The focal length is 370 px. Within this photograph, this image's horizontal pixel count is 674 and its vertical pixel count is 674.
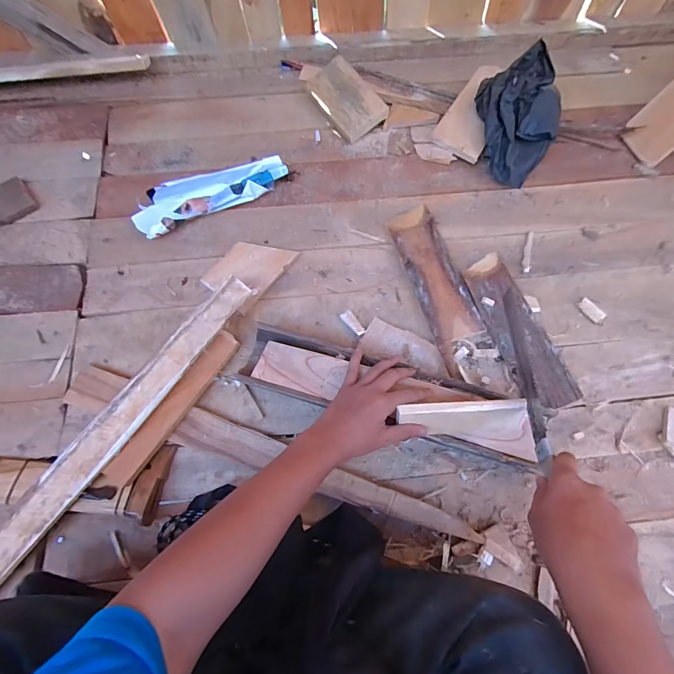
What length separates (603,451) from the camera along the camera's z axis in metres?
0.52

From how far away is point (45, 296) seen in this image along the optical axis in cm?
60.3

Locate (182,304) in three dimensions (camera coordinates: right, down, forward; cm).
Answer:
(-25.1, -5.4, 60.4)

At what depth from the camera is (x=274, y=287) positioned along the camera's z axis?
611 mm

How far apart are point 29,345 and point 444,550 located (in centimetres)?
67.0

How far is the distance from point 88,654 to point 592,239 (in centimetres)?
82.7

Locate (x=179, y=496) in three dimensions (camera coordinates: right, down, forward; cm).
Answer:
(-21.6, 21.8, 50.7)

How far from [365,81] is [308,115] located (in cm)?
12.3

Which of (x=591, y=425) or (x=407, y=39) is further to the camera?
(x=407, y=39)

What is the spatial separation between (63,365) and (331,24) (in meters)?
0.82

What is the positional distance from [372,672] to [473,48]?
1.05 m

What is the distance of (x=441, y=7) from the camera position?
30.51 inches

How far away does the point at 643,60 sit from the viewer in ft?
2.68

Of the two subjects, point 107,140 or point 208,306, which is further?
point 107,140

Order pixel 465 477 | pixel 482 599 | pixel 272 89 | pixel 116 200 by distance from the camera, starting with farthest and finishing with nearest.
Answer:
pixel 272 89 → pixel 116 200 → pixel 465 477 → pixel 482 599

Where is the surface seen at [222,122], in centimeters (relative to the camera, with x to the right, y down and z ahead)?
(-22.6, -42.5, 73.3)

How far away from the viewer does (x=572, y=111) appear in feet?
2.59

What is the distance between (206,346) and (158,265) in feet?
0.69

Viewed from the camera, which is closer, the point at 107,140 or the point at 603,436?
the point at 603,436

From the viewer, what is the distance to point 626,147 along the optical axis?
0.72m

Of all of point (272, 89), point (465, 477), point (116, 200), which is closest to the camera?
point (465, 477)

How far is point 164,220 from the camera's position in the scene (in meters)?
0.60

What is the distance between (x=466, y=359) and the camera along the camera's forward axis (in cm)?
57.0
